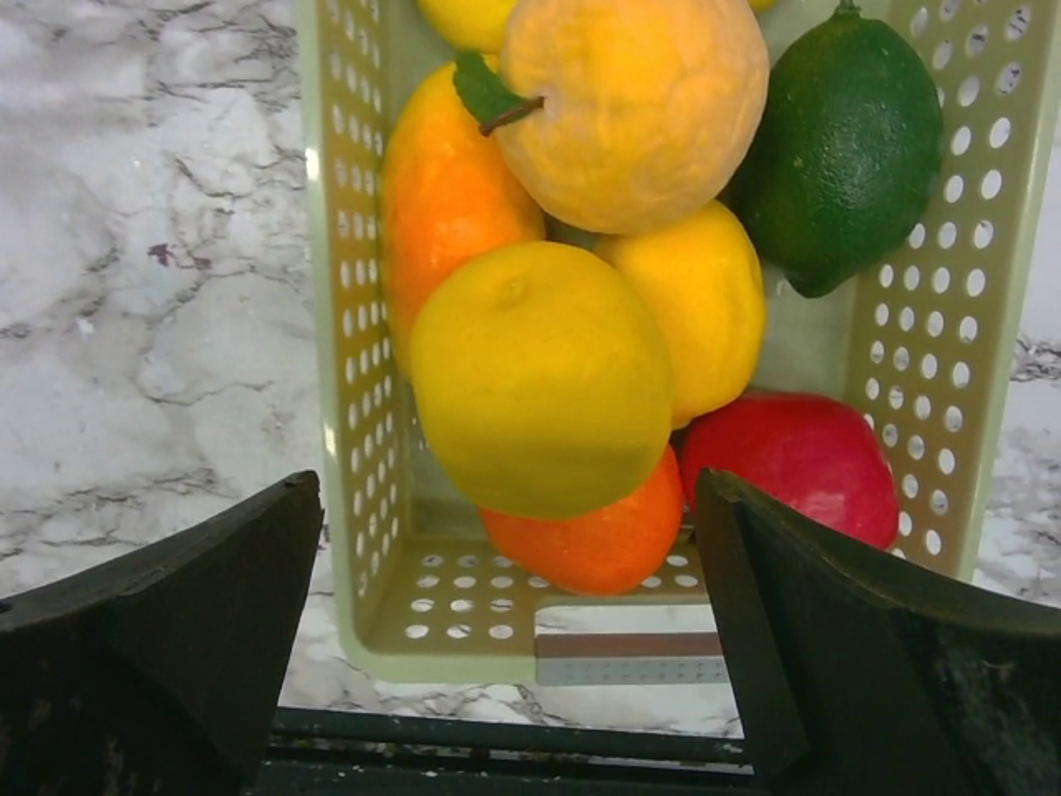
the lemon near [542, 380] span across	68 mm
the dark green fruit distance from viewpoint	204 mm
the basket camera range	238 mm
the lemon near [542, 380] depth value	157 mm
